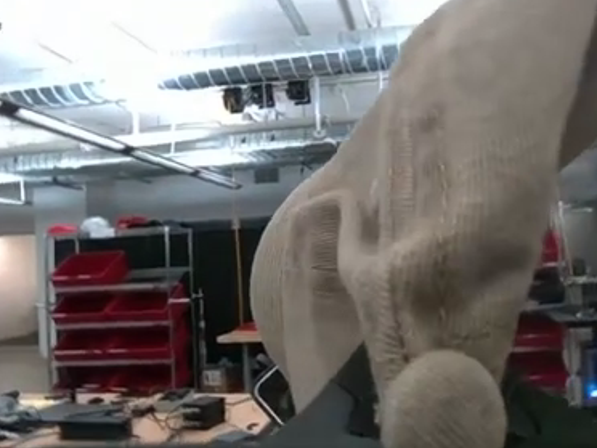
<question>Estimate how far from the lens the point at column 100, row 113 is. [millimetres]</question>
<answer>About 4894 mm.</answer>
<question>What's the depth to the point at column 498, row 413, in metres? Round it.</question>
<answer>About 0.06 m.</answer>
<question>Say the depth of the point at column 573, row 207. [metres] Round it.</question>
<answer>About 4.42 m.</answer>
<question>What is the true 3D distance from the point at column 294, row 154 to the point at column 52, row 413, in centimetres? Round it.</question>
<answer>About 355 cm.</answer>
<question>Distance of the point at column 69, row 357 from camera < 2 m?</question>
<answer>No.</answer>
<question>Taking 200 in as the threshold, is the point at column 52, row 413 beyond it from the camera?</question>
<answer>No.</answer>
